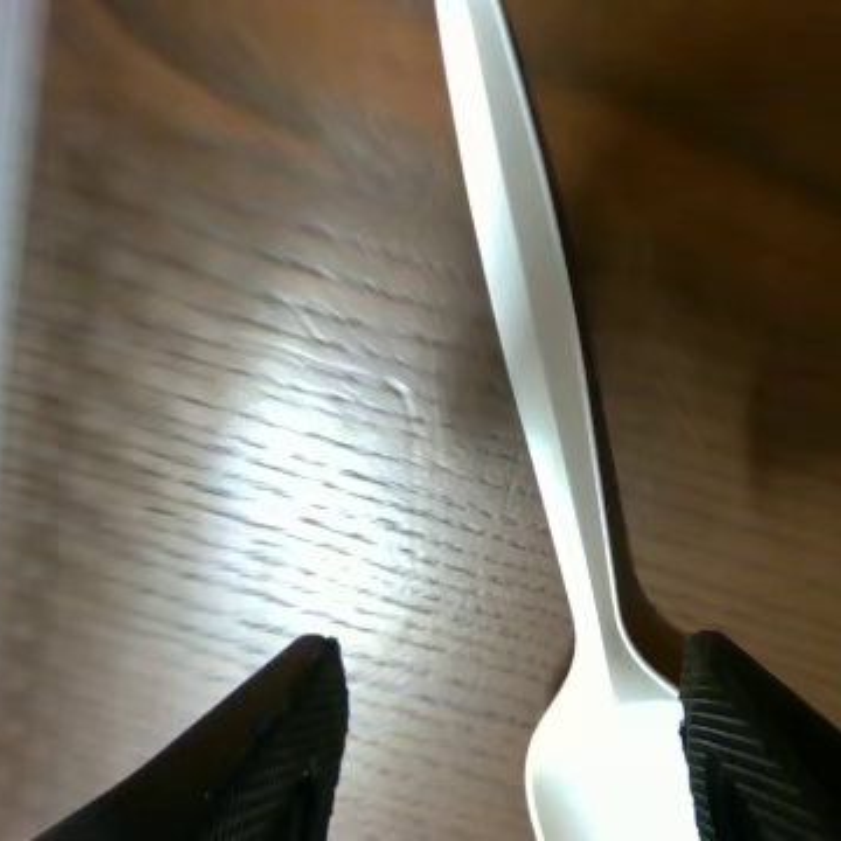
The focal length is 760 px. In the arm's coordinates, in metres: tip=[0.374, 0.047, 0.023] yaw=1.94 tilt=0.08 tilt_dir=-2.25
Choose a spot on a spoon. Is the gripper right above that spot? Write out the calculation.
Spoon: at (526, 400)
Going straight down, the gripper lands at: (509, 549)
Offset right in the picture ~ 0.002 m
Offset up in the picture ~ 0.027 m
Picture right, in the arm's axes = (cos(yaw), sin(yaw)) = (cos(1.94), sin(1.94)) = (-0.361, 0.933)
Picture up, in the arm's axes = (-sin(yaw), cos(yaw)) = (-0.933, -0.361)
Move = offset right * picture right + offset up * picture up = 0.002 * (-0.361, 0.933) + 0.027 * (-0.933, -0.361) = (-0.026, -0.008) m
Target = tip + move = (0.374, 0.047) + (-0.026, -0.008) = (0.348, 0.039) m
Length of the move = sqrt((-0.026)**2 + (-0.008)**2) = 0.027 m
Lined up (within 0.02 m)? 0.027 >= 0.02, so no
